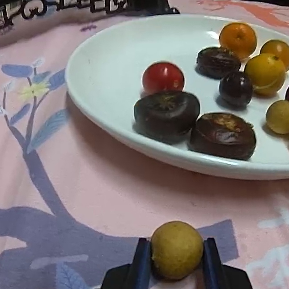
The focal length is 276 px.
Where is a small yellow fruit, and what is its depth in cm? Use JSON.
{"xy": [177, 256], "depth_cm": 11.5}
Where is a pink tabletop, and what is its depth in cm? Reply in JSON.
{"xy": [85, 196], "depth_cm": 15.3}
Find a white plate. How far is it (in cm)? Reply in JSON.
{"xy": [103, 70], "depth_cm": 22.7}
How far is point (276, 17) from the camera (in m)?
0.451
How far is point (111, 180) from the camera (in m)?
0.162
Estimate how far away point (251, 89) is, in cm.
19.8
